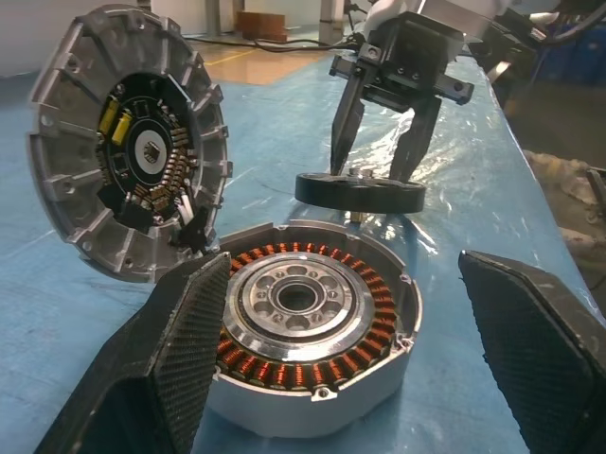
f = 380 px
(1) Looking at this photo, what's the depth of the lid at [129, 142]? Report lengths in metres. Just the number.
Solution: 0.120
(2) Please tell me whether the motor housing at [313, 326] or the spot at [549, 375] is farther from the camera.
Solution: motor housing at [313, 326]
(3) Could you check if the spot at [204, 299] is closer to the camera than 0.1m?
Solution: yes
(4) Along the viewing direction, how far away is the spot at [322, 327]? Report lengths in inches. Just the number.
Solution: 5.1
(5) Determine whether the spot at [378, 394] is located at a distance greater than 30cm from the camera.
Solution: no
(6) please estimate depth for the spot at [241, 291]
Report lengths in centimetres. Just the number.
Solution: 14.5
